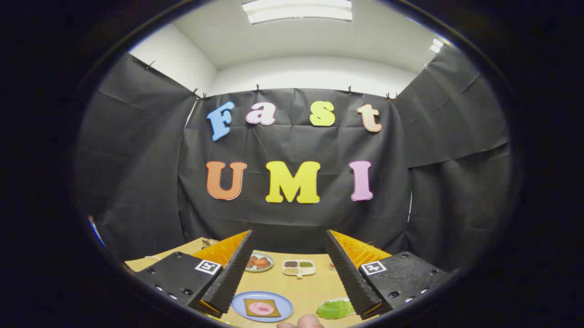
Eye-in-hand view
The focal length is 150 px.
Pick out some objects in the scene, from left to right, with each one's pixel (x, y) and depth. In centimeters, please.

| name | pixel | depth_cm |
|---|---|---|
| orange letter | [215, 168] | 94.6 |
| blue letter | [216, 118] | 101.8 |
| pink letter | [263, 113] | 102.5 |
| yellow letter | [305, 179] | 94.6 |
| yellow letter | [322, 115] | 101.4 |
| pink letter | [362, 192] | 90.2 |
| orange letter | [367, 113] | 99.1 |

